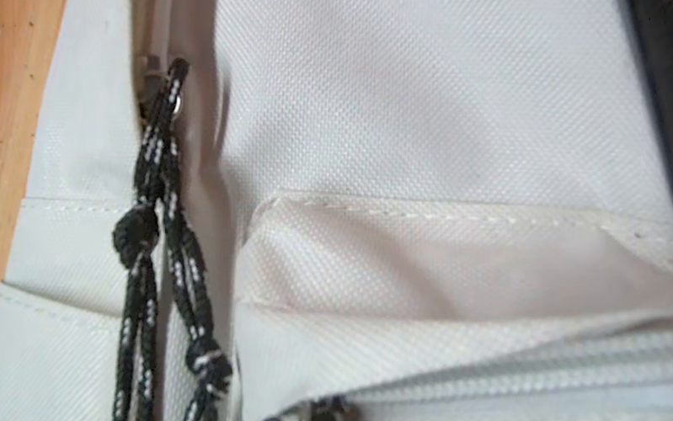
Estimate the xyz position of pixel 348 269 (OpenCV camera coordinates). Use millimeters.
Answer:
(2, 9, 109)

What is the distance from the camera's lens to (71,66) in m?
0.152

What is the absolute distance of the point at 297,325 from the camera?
0.105 meters

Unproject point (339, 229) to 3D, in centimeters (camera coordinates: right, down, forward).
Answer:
(0.0, 0.3, 11.3)

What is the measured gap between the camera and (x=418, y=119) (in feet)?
0.369

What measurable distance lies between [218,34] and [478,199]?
74 mm

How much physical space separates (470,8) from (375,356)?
64 millimetres

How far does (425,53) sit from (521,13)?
0.019 m

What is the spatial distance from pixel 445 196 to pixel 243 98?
0.168 ft

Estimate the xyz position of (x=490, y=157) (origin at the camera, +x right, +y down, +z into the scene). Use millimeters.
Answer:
(29, -10, 108)

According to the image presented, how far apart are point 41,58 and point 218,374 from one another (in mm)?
140

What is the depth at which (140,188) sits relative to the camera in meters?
0.127

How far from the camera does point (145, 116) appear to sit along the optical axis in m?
0.133

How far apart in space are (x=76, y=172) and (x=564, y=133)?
117mm

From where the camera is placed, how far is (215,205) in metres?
0.130

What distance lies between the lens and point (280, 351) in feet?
0.348

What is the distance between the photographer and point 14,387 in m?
0.140

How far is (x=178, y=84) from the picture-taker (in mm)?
130
